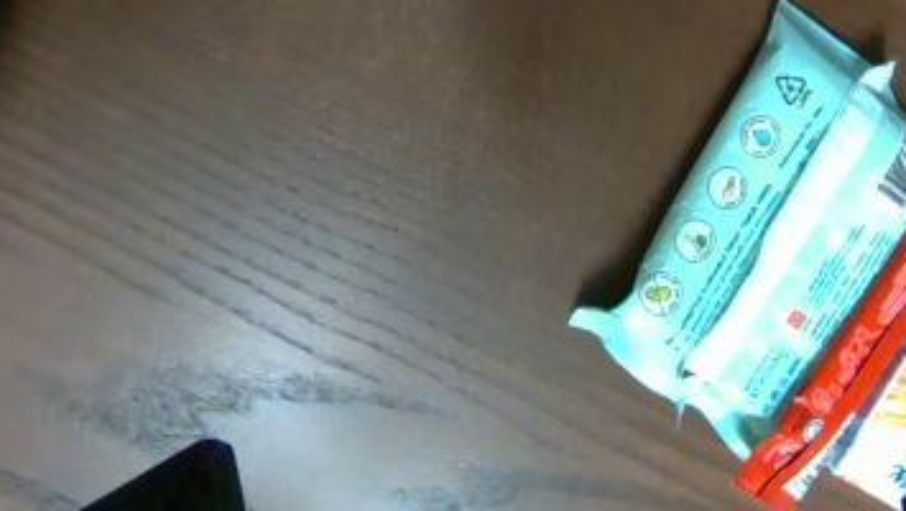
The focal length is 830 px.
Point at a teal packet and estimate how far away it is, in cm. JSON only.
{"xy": [792, 215], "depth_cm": 25.3}
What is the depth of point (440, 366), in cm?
27.0
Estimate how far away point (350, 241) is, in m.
0.26
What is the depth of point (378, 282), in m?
0.27
